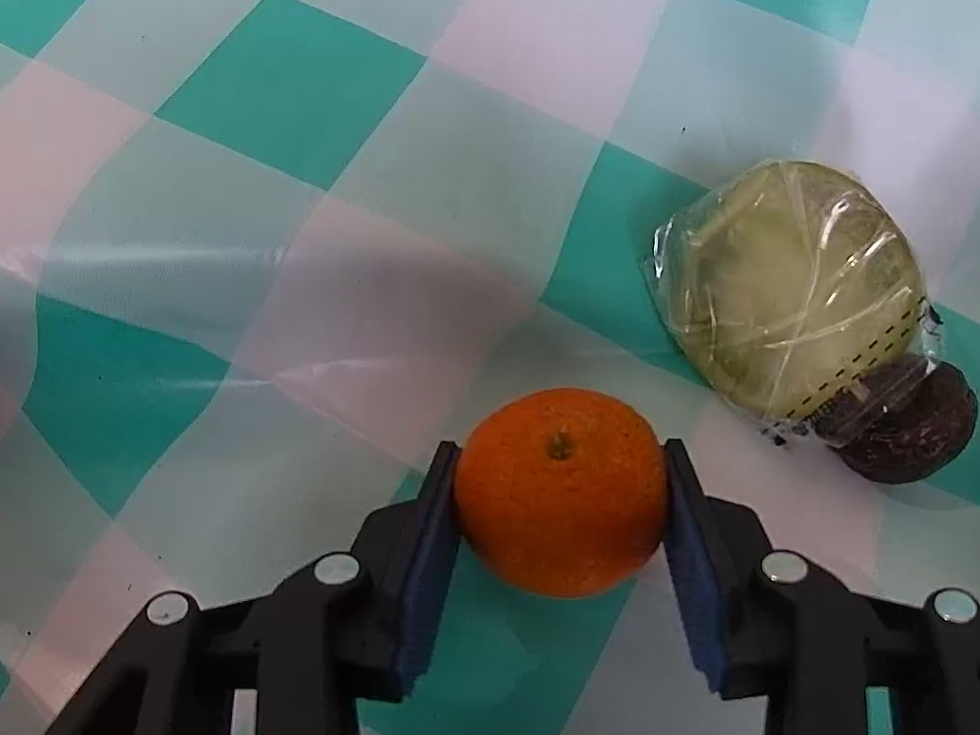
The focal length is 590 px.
Operator: i wonder if the small orange at (558, 476) is wider than 90 millimeters
(Y/N)
Robot: N
